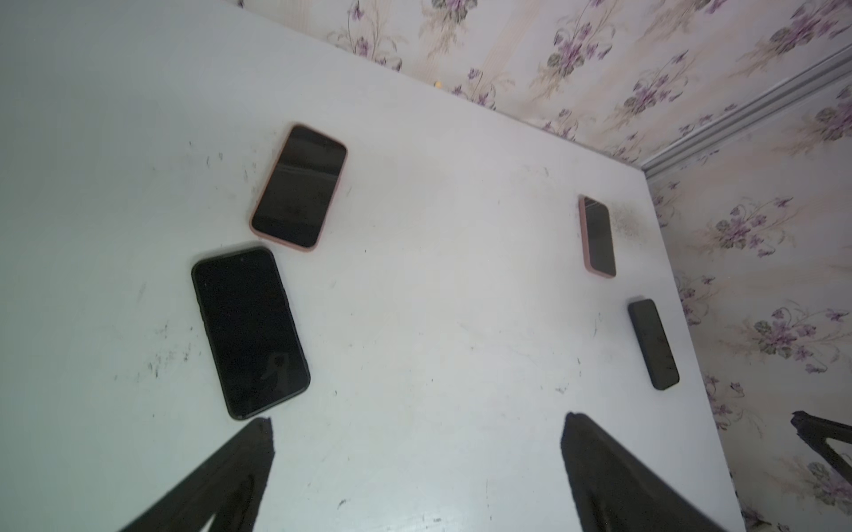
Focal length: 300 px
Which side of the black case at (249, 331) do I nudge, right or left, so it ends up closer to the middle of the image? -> left
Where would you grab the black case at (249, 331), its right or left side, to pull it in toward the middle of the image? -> right
